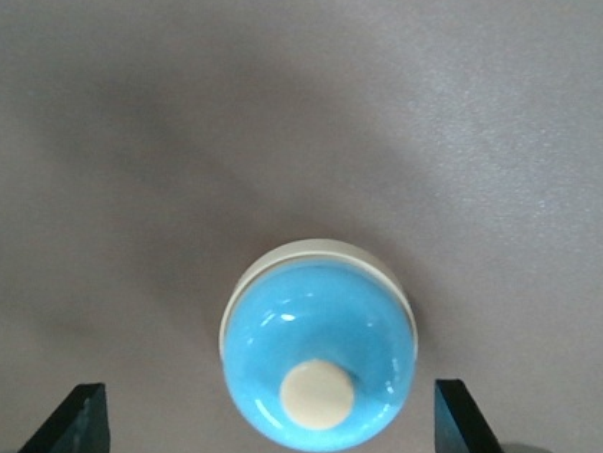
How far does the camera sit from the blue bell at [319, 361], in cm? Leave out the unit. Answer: 15.0
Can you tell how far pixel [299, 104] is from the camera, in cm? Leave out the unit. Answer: 17.2
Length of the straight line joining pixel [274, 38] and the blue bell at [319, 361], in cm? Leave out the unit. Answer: 9.6
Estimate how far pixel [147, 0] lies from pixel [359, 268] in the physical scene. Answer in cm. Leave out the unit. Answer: 10.5
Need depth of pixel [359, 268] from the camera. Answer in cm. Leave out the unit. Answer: 17.2
